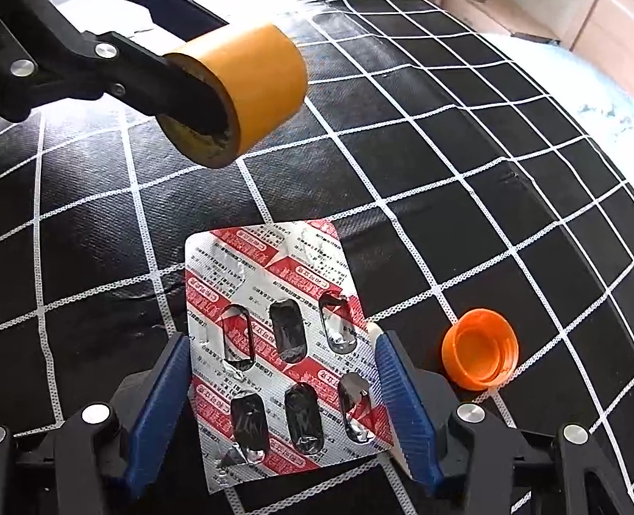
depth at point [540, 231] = 18 cm
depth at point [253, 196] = 16 cm
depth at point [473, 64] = 26 cm
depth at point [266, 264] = 14 cm
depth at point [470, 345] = 13 cm
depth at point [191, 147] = 13 cm
